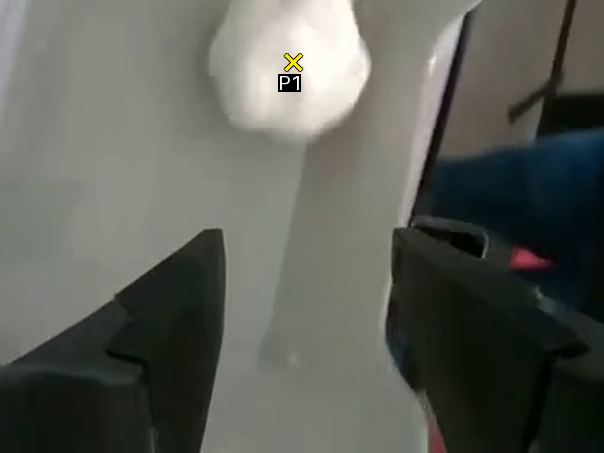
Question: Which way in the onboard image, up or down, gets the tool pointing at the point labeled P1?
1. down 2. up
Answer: 2

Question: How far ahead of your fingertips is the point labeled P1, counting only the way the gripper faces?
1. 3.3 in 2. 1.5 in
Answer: 1

